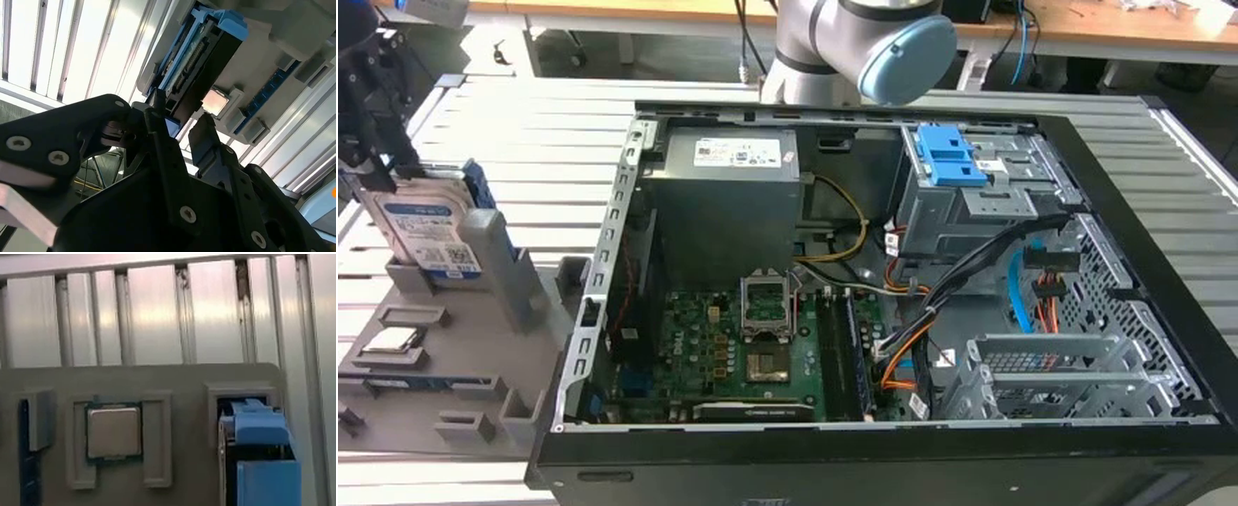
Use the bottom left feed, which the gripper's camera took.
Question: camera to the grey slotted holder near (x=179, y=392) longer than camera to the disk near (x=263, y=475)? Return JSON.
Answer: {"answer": true}

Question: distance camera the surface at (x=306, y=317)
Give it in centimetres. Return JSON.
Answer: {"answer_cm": 30.5}

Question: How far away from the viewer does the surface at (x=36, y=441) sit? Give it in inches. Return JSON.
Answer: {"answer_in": 11.5}

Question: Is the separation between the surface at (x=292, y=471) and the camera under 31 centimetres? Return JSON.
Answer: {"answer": true}

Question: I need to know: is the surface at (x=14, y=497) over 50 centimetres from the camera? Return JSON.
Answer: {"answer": false}

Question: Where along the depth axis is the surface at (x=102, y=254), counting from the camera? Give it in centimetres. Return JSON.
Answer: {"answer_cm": 31.5}

